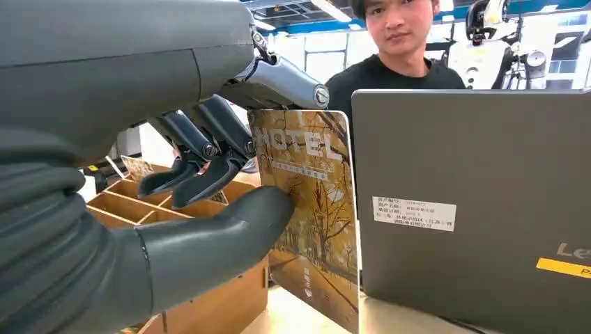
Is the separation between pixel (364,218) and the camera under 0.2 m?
no
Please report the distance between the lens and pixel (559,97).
~0.169 m
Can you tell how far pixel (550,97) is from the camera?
~0.171 m
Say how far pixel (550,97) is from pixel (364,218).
~0.171 m
